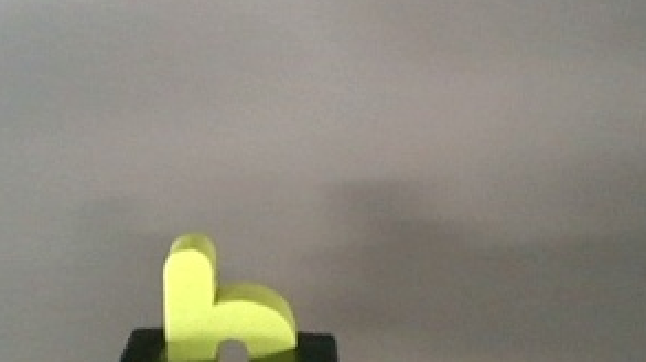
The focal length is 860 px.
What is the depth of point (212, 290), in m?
0.151
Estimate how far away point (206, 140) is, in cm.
20.2
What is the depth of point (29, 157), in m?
0.206
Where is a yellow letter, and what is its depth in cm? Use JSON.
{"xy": [206, 312], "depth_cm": 15.0}
